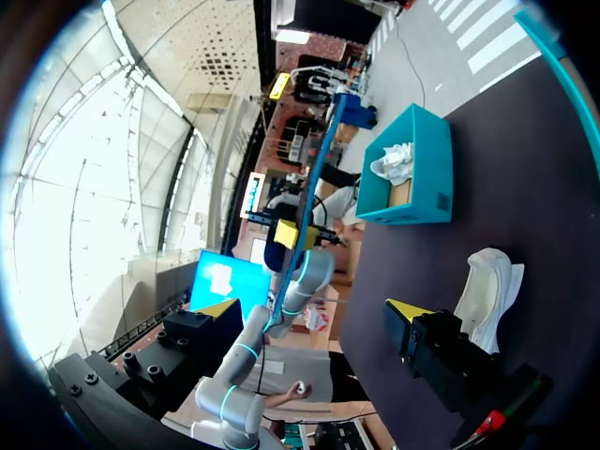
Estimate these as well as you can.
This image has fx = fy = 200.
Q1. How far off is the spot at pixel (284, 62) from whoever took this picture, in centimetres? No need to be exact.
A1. About 487 centimetres from the camera.

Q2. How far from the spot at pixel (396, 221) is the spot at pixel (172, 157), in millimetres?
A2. approx 6237 millimetres

